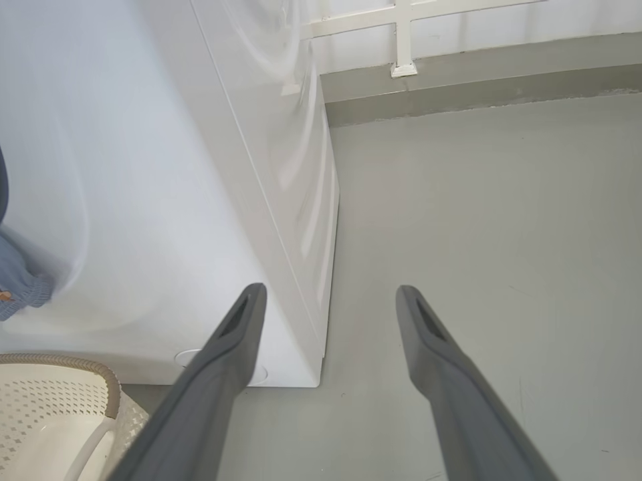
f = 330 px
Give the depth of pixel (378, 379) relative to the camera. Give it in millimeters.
It's 373 millimeters away.
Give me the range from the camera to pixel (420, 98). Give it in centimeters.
Approximately 80.5 centimeters.
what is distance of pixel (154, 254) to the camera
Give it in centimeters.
Somewhere near 23.0 centimeters.
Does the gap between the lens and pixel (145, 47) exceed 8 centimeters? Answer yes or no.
Yes.
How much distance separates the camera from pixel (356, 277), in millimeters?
Roughly 492 millimeters.
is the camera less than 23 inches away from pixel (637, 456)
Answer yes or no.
Yes.
